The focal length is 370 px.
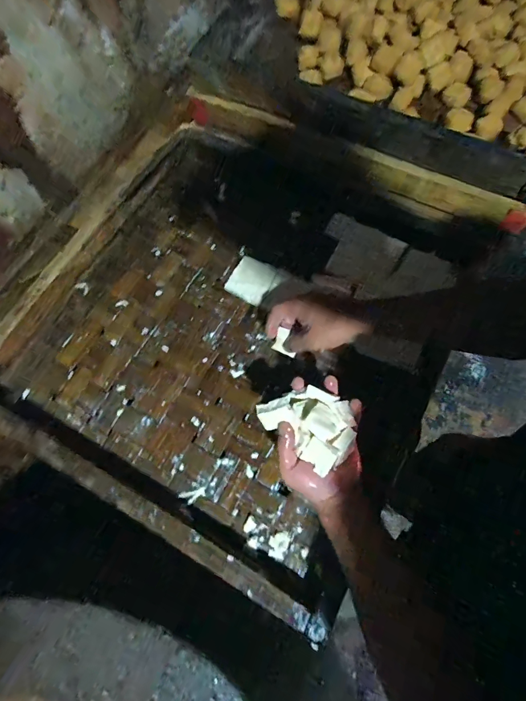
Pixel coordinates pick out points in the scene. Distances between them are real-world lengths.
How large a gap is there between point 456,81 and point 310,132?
0.25 metres

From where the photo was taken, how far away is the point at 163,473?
533 millimetres

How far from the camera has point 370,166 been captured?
0.58 metres

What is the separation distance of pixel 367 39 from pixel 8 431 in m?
0.81

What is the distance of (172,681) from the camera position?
57.2 centimetres

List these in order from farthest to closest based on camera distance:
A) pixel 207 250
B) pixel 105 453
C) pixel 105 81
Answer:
1. pixel 105 81
2. pixel 207 250
3. pixel 105 453

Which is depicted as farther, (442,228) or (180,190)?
(180,190)

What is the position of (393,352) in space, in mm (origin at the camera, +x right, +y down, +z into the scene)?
(206, 2, 568)

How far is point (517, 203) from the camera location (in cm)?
52.6

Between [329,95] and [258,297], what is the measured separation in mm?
325

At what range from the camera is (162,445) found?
0.55 m

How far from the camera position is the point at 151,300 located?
0.63 metres

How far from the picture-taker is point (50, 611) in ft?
2.04

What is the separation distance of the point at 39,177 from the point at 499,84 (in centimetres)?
91.5

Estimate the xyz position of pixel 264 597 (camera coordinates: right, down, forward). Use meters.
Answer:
(0.003, 0.285, 0.432)

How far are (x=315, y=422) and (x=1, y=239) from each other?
78.0cm

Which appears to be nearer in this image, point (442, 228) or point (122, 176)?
point (442, 228)

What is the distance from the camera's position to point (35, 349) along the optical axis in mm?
595

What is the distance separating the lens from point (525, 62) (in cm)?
57.5

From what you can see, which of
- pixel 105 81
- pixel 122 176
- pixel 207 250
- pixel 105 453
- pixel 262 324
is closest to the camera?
pixel 105 453

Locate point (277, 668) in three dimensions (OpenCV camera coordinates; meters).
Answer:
(0.026, 0.512, 0.605)

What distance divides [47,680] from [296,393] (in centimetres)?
59.4

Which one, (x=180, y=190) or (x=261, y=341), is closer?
(x=261, y=341)
